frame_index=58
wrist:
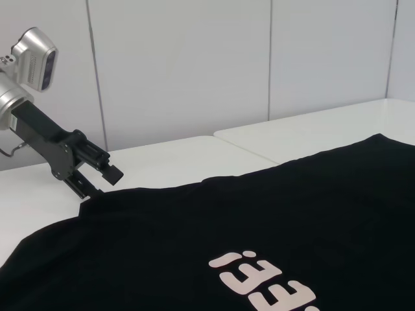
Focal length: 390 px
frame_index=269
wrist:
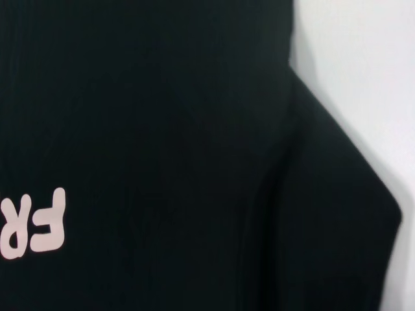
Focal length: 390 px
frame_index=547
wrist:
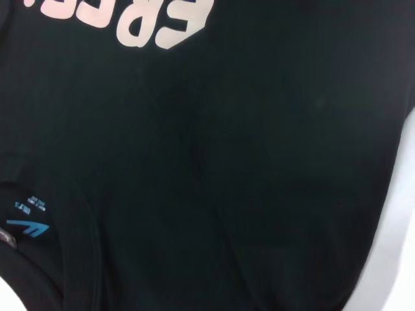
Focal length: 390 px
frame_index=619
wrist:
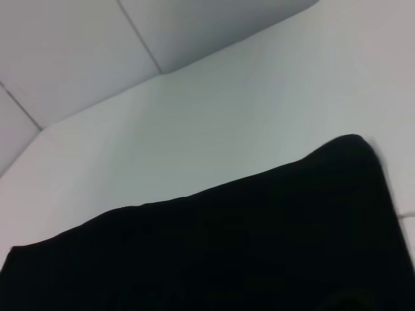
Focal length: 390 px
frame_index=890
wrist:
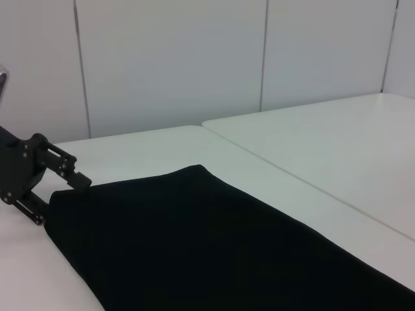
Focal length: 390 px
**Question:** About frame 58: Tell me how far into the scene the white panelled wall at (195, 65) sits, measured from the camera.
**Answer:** 82.0 centimetres

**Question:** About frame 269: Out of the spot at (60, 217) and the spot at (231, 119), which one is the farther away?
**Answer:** the spot at (60, 217)

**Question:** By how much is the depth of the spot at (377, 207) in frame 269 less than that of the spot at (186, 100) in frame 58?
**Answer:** 63.1 centimetres

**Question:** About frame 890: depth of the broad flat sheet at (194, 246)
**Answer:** 40.1 centimetres

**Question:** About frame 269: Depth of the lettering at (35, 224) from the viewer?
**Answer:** 30.7 centimetres

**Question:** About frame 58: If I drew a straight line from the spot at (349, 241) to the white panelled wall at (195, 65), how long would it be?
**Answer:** 52.2 centimetres

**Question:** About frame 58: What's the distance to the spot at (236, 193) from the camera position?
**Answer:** 53.7 centimetres

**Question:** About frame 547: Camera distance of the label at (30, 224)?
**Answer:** 27.7 centimetres

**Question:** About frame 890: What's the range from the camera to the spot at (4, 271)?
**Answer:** 36.3 centimetres

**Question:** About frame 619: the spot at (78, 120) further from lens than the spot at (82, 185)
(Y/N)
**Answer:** Y

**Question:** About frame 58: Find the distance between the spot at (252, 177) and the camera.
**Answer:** 58.9 centimetres

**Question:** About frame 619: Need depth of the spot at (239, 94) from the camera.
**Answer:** 63.3 centimetres

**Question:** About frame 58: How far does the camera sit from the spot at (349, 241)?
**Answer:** 41.7 centimetres

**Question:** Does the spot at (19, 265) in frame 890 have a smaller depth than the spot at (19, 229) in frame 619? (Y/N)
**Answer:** Y

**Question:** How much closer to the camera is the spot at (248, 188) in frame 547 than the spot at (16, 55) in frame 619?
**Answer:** 69.8 centimetres

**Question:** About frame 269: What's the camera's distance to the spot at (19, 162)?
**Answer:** 33.5 centimetres

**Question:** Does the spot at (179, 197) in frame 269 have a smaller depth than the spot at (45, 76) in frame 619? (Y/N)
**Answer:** Y

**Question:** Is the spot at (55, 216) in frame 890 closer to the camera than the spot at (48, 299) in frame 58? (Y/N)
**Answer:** N

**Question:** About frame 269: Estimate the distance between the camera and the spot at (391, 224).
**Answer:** 20.0 centimetres

